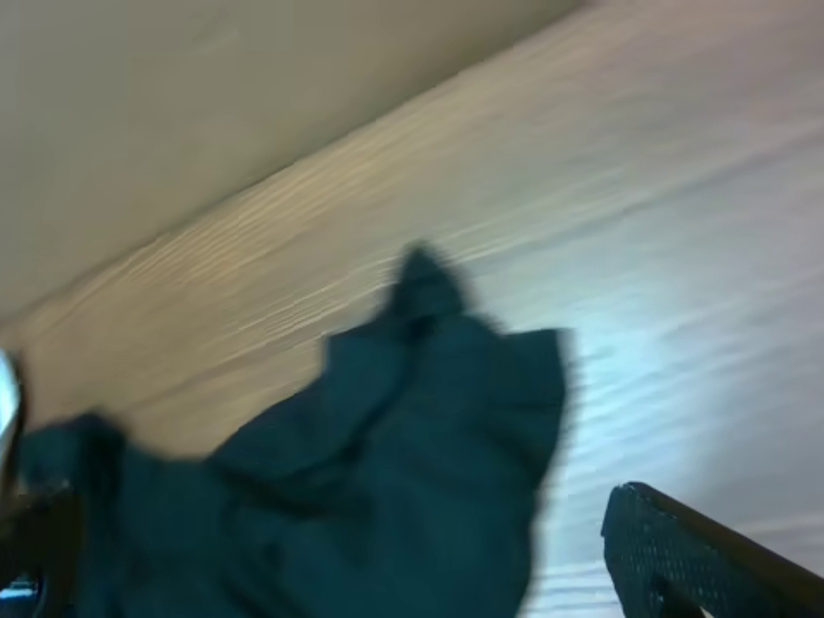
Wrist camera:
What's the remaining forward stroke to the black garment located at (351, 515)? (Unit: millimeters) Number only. 222
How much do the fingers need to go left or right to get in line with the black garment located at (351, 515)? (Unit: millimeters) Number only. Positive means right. 4
